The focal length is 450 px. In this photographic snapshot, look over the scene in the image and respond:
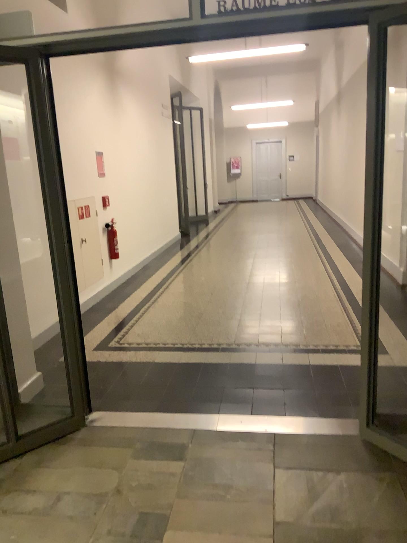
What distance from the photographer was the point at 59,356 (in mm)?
3959

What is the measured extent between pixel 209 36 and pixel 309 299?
11.3 feet

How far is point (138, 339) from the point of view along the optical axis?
418 centimetres

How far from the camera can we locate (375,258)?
216 cm

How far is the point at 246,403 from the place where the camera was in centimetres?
293

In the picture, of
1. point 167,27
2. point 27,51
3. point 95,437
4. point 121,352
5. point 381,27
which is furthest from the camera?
point 121,352

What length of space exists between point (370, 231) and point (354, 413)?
1.22 metres

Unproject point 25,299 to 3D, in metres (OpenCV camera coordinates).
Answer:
(-1.54, 0.29, 3.92)

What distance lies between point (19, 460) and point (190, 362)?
1522 mm

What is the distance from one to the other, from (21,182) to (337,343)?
3079 millimetres

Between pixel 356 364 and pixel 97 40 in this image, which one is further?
pixel 356 364

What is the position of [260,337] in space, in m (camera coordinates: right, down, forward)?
(0.53, 0.65, 4.08)

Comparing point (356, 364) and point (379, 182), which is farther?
point (356, 364)

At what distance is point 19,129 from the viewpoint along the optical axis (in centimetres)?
379

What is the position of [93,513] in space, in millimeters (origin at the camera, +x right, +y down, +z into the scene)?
(-496, 1123, 2045)

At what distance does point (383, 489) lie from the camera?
2098 mm

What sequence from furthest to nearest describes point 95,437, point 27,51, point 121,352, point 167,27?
point 121,352
point 95,437
point 27,51
point 167,27

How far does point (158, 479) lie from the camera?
2246 millimetres

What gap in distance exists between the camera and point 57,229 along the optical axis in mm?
2451

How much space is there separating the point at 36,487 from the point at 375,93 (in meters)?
2.48

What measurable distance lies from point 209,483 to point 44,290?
259 cm

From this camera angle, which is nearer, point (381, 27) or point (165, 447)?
point (381, 27)

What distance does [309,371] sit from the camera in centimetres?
336
